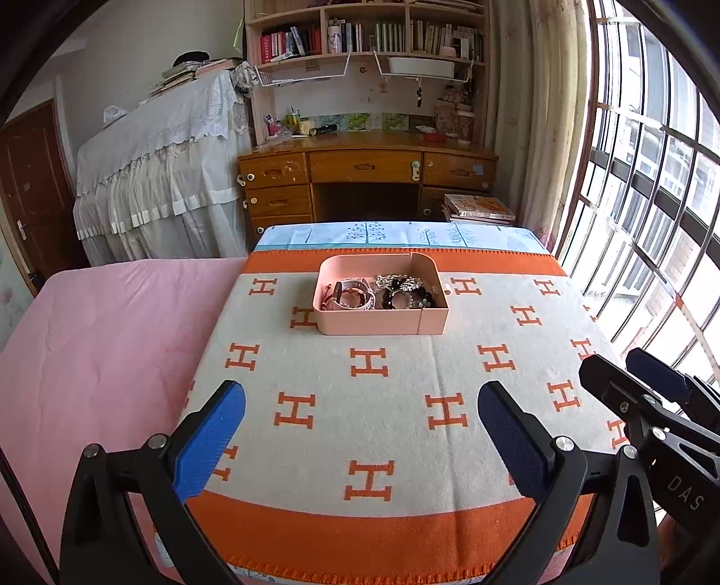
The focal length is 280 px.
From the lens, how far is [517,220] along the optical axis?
935 millimetres

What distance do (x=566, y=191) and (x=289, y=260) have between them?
2.648ft

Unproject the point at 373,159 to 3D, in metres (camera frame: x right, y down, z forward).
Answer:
(0.063, -0.617, 1.065)

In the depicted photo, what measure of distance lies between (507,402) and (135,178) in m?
1.763

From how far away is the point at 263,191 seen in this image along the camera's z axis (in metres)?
1.192

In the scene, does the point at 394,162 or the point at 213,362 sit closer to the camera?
the point at 213,362

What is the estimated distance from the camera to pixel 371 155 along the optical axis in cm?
105.2

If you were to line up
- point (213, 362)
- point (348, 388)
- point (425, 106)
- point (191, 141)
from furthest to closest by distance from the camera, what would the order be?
point (425, 106)
point (191, 141)
point (213, 362)
point (348, 388)

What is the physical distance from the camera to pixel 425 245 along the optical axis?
21.39 inches

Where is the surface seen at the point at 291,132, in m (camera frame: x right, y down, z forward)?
(-0.374, -0.964, 1.297)

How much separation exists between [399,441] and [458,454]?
0.219 ft

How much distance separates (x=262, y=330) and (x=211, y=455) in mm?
330

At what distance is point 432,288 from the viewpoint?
0.403 m

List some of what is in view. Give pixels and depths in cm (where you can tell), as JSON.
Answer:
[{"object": "pink sheet", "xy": [103, 341]}, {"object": "barred window", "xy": [653, 202]}, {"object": "pink tray", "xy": [380, 323], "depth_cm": 36.1}, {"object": "wooden desk", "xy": [364, 180], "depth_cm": 113.7}]

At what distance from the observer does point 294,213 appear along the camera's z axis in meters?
1.277

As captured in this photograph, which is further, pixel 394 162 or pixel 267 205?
pixel 267 205

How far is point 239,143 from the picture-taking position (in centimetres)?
116.9

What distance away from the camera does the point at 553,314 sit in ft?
1.269
